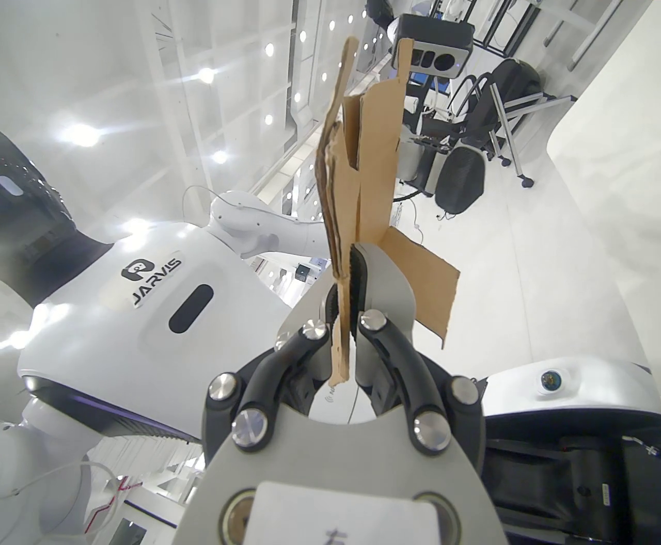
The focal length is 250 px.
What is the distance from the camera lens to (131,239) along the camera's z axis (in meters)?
0.338

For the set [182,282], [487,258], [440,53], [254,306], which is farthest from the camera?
[487,258]

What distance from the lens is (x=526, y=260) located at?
1.576 m

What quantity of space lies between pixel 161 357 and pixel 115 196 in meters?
4.953

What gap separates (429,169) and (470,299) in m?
1.982

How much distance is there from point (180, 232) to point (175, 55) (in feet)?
15.993

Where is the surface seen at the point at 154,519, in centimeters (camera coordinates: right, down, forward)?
(-348.0, 473.1, 397.9)

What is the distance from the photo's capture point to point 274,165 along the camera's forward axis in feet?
20.912

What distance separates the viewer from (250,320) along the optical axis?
356mm

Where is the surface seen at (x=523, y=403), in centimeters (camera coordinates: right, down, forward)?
(44.4, 35.3, 60.5)

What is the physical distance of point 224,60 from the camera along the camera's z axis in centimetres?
407.8

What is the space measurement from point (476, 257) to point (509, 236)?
339 mm

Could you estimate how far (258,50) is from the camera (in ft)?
14.749

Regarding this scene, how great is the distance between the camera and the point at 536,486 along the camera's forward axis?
1.694 feet

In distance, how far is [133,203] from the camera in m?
3.961

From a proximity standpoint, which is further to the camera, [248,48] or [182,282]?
[248,48]

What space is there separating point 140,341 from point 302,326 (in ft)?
0.904

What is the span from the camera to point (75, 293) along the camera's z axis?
0.269 m

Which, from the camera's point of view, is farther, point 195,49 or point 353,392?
point 195,49

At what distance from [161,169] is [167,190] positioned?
0.377 metres

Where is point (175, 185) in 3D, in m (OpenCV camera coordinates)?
(-3.055, -1.398, 4.424)

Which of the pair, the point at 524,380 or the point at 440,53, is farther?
the point at 524,380

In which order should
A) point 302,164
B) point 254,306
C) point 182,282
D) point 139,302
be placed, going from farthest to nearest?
point 302,164, point 254,306, point 182,282, point 139,302
